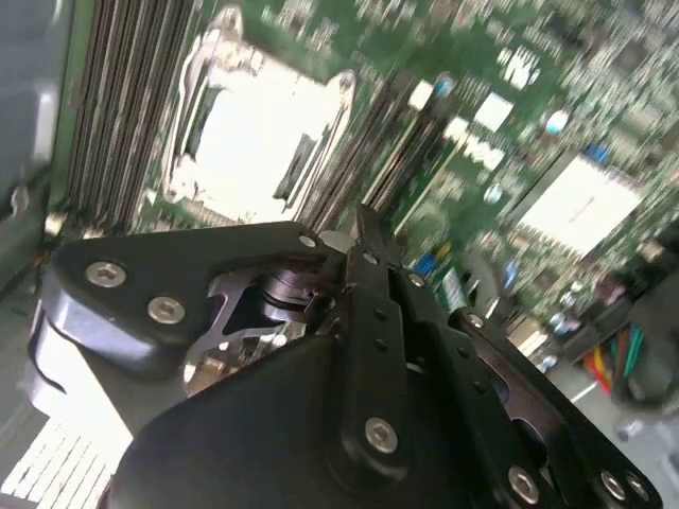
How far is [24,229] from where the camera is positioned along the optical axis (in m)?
0.229

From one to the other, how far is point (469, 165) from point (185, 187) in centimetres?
14.6

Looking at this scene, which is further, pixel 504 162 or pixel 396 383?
pixel 504 162

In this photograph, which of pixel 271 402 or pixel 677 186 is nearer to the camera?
pixel 271 402

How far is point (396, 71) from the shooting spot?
0.612 ft

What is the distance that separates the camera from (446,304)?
200mm

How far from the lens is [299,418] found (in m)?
0.070

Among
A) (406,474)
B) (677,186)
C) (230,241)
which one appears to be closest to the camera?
(406,474)

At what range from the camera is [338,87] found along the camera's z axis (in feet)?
0.625

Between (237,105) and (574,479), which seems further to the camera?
(237,105)

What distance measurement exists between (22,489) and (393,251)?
56.4 cm

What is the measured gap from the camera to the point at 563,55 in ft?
0.588

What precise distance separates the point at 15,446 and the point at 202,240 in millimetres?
193

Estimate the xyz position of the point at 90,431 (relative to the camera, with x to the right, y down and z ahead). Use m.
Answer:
(-0.043, 0.031, 0.072)

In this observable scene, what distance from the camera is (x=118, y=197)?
0.762ft

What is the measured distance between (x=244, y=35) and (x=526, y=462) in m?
0.184

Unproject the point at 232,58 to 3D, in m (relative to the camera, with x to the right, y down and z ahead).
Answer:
(-0.046, -0.085, 0.184)

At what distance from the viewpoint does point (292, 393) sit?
74 mm

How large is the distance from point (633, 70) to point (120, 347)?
0.220m

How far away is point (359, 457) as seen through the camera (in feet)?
0.197

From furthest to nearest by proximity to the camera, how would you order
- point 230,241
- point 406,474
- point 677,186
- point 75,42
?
point 677,186, point 75,42, point 230,241, point 406,474

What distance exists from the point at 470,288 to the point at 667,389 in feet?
0.363

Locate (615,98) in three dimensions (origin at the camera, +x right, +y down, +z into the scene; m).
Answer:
(0.125, -0.069, 0.187)
